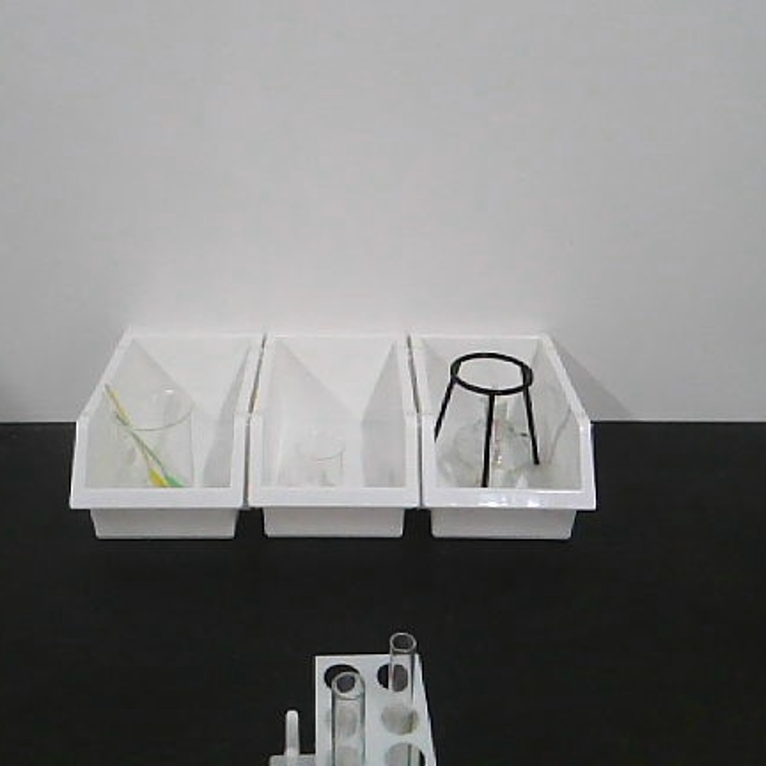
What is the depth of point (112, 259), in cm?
92.9
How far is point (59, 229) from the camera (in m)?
0.919
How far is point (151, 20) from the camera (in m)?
0.835
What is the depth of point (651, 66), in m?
0.856
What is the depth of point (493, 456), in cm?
88.8
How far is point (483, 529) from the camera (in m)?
0.813
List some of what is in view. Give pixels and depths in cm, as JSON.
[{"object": "clear glass flask", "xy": [506, 429], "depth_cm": 86.6}, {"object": "small clear glass beaker", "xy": [321, 453], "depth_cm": 92.9}]
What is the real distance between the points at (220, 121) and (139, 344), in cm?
26.1
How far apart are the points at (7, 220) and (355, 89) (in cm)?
39.1
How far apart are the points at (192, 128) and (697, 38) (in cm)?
50.1
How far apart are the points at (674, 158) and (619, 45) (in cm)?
13.1
